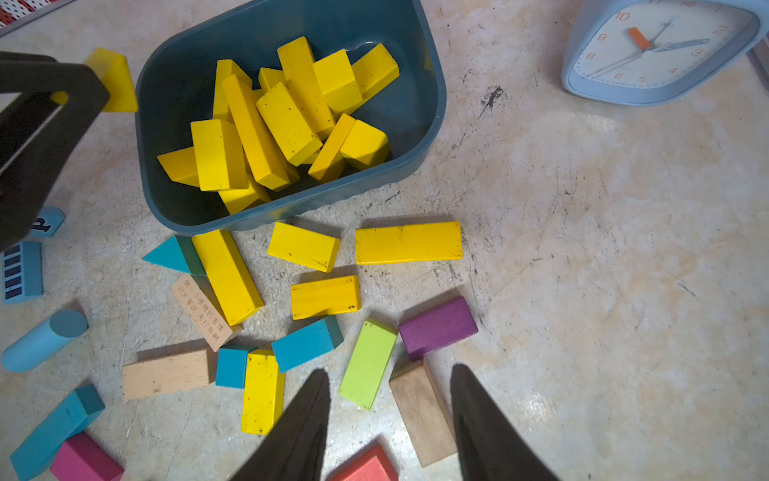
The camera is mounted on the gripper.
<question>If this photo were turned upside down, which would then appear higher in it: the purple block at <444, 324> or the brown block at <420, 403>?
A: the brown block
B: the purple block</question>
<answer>A</answer>
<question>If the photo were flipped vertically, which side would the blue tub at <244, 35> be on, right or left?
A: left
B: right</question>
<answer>A</answer>
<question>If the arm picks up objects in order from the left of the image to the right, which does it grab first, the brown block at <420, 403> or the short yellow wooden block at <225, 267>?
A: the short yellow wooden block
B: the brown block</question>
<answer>A</answer>
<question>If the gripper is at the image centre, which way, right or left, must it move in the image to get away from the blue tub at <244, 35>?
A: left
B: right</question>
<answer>B</answer>
